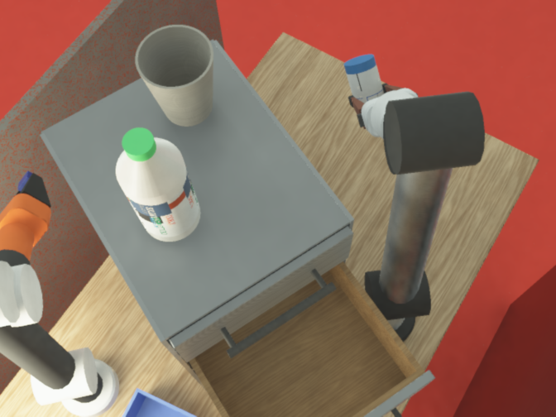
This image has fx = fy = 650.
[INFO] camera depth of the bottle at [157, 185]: 25 in.
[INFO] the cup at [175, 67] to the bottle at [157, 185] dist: 9 in.
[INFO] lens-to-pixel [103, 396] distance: 45 in.
